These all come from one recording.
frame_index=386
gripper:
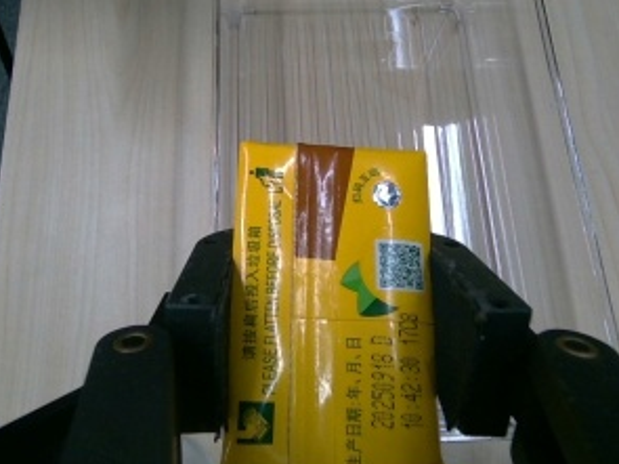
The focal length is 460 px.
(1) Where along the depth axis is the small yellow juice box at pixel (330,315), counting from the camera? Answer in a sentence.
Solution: The small yellow juice box at pixel (330,315) sits about 7.2 cm away.
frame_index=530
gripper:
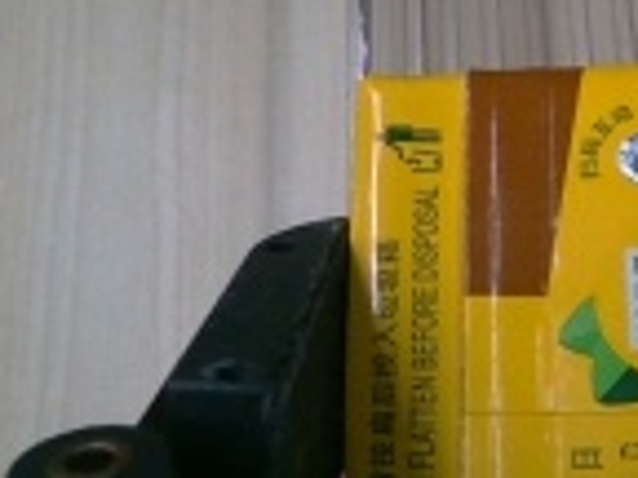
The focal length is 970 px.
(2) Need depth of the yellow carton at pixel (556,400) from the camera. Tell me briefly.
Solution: 8.7 cm.
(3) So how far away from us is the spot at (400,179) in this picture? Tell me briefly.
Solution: Somewhere near 8.6 cm.
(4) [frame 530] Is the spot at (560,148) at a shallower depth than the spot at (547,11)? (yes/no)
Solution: Yes
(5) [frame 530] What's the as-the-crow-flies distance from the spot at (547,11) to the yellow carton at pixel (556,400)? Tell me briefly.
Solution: 15.7 cm
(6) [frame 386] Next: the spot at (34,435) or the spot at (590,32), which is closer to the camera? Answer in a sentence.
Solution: Pretty sure it's the spot at (34,435).
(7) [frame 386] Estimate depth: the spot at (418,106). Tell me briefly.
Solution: About 29.1 cm.
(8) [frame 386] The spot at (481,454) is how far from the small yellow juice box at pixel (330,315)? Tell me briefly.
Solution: Approximately 20.8 cm.
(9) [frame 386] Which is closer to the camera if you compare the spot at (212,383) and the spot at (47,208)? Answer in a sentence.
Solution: The spot at (212,383) is in front.
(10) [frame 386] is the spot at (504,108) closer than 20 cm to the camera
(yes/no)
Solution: No
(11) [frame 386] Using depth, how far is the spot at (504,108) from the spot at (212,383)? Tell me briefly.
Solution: Around 28.6 cm.
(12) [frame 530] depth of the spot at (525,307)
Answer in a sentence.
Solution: That's 9.0 cm.
